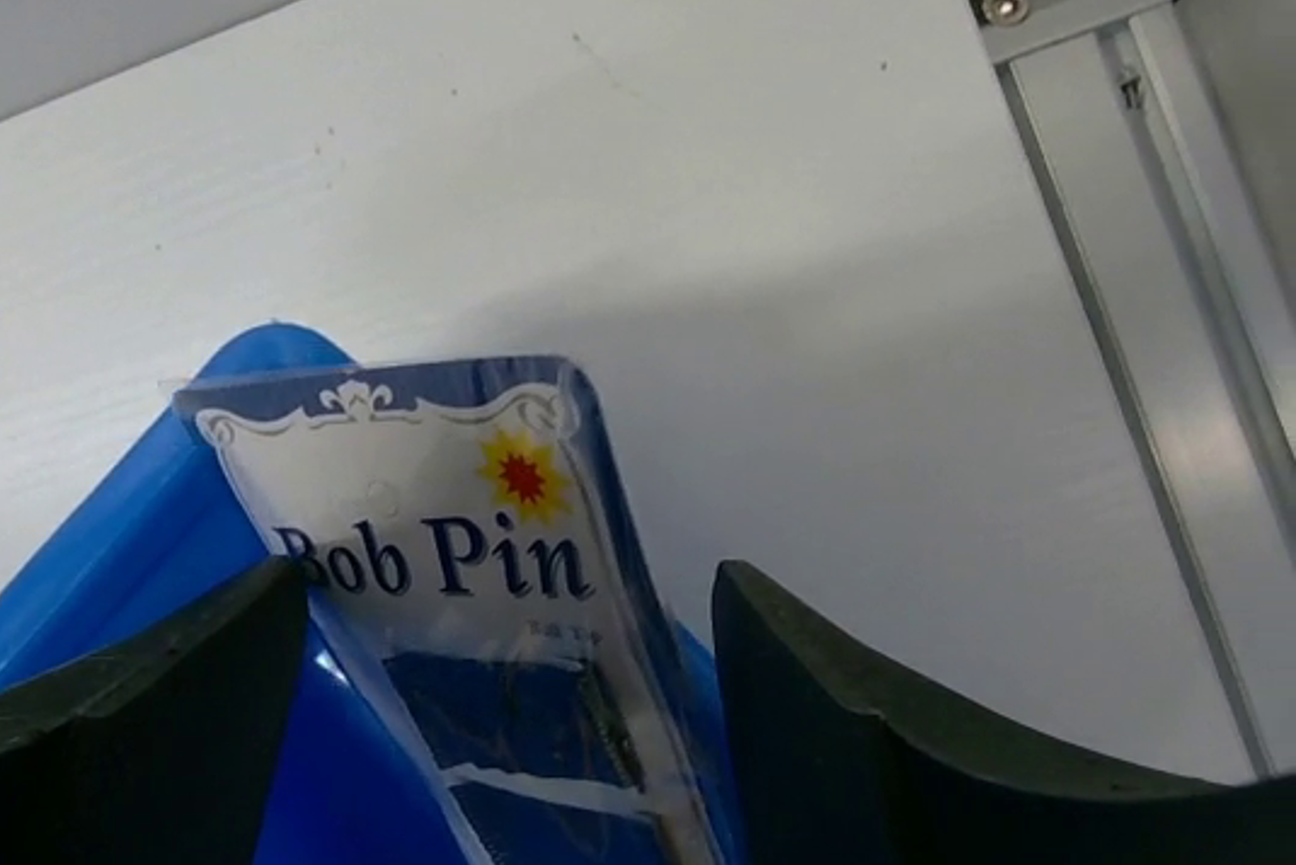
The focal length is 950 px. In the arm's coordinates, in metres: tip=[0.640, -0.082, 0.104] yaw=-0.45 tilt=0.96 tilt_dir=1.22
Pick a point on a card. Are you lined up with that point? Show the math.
Card: at (473, 708)
Spot straight below the gripper: (505, 580)
Error right in the picture ~ -0.002 m
Error up in the picture ~ -0.018 m
Picture right, in the arm's axes = (cos(yaw), sin(yaw)) = (cos(-0.45), sin(-0.45)) = (0.900, -0.435)
Picture up, in the arm's axes = (-sin(yaw), cos(yaw)) = (0.435, 0.900)
Move = error right * picture right + error up * picture up = -0.002 * (0.900, -0.435) + (-0.018) * (0.435, 0.900) = (-0.010, -0.015) m
Goal = tip + move = (0.640, -0.082) + (-0.010, -0.015) = (0.630, -0.097) m
Distance to move = sqrt((-0.010)**2 + (-0.015)**2) = 0.018 m
Lined up (within 0.02 m)? 0.018 < 0.02, so yes
